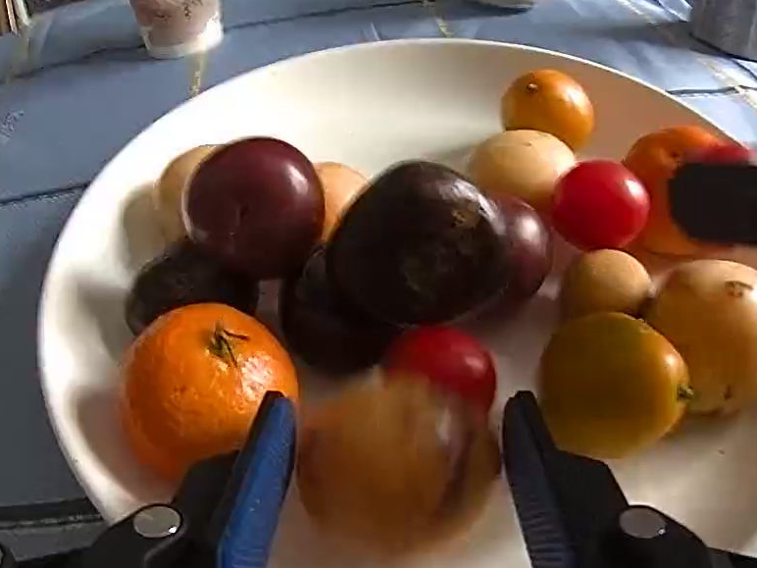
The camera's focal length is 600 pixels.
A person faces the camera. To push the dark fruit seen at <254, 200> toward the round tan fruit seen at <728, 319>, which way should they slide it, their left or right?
left
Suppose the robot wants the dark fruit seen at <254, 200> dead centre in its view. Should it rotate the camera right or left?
left
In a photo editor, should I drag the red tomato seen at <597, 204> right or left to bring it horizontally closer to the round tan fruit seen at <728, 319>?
right
